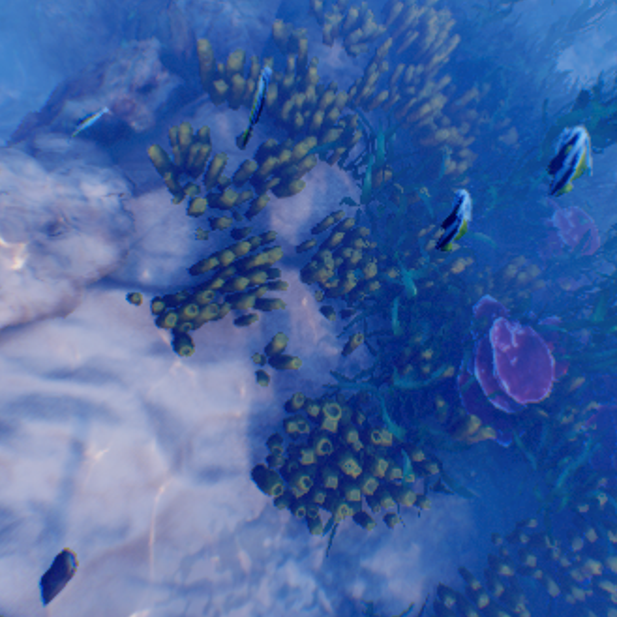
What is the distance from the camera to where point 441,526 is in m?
7.18

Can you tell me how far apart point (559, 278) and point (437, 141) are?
10.8ft

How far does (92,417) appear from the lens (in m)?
6.02

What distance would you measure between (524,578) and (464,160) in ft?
17.4

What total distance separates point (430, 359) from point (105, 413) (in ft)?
11.5

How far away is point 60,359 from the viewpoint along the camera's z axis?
5.98 metres

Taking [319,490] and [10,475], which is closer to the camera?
[10,475]

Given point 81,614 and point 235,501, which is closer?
point 81,614

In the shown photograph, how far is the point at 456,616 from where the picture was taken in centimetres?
713

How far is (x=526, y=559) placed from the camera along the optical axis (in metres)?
6.88

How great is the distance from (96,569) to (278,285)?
3.00 m

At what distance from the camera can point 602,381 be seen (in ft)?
25.7

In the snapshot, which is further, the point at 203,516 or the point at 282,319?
the point at 282,319

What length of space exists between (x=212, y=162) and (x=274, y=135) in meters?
1.21

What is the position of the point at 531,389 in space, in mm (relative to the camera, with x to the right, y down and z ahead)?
(2635, 914, 6939)

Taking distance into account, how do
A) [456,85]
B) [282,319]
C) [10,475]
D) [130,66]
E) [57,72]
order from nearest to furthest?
1. [10,475]
2. [282,319]
3. [130,66]
4. [456,85]
5. [57,72]

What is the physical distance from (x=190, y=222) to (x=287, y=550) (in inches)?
144

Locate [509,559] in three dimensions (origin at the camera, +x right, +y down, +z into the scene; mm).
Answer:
(2359, 2857, 7138)

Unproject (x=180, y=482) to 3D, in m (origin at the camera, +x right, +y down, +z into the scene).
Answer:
(-1.21, 1.66, 6.35)

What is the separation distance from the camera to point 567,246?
8.87m

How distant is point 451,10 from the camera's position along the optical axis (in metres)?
9.67

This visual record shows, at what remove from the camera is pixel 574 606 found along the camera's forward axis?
7.28 m

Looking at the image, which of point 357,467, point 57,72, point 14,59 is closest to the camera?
point 357,467
